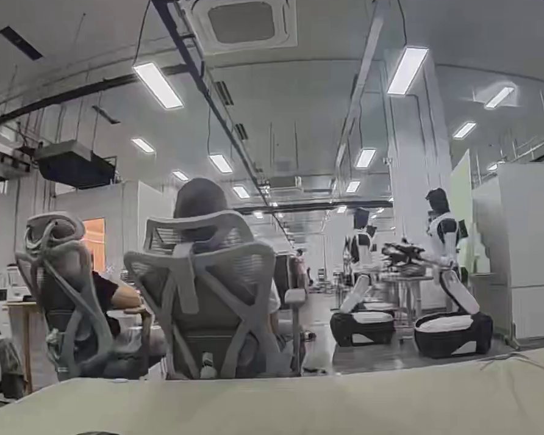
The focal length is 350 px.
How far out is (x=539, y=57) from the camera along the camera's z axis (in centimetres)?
527.7

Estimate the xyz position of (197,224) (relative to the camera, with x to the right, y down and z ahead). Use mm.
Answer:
(-228, 16, 1050)

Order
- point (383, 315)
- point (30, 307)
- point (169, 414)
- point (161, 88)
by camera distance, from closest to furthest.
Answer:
point (169, 414)
point (30, 307)
point (383, 315)
point (161, 88)

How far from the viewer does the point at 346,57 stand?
20.626 ft

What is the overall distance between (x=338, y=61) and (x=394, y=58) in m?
1.096

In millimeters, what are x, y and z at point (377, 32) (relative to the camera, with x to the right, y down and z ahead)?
(1382, -2699, 4422)

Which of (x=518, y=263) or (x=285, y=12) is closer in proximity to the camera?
(x=518, y=263)

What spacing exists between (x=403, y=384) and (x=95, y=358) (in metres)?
1.317

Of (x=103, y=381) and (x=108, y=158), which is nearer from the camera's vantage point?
(x=103, y=381)

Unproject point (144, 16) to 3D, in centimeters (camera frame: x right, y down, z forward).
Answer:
(-196.8, -302.0, 451.9)

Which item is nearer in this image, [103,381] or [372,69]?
[103,381]

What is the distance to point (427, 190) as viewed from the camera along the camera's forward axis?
577.4 centimetres

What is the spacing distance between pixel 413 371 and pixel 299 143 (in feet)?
27.335

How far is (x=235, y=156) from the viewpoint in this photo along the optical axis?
829.8 centimetres

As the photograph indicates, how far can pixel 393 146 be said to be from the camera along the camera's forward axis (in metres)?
6.141

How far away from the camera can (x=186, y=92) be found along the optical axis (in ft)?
22.126

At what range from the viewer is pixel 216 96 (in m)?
6.062

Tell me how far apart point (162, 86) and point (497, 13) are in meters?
5.415

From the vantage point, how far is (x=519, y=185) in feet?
8.867

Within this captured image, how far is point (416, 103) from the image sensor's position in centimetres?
607.1

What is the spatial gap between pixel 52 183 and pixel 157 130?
108.53 inches

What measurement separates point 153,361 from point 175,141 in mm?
7262

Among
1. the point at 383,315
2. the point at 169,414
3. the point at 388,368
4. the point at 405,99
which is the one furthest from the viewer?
the point at 405,99
